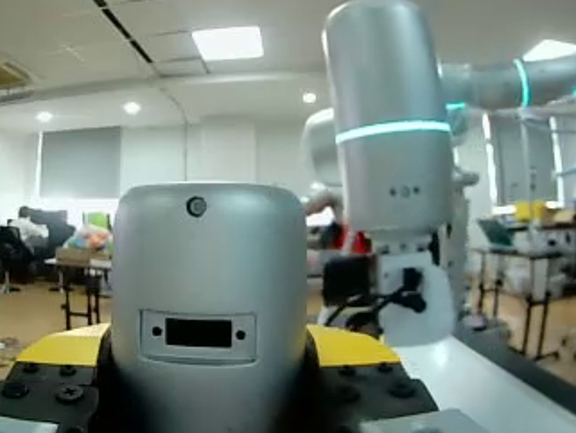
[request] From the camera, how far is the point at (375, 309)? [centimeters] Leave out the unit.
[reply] 28.7
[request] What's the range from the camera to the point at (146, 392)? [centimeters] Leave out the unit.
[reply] 8.0
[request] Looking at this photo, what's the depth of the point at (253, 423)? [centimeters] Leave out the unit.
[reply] 8.3
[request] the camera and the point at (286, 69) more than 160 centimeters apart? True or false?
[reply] true
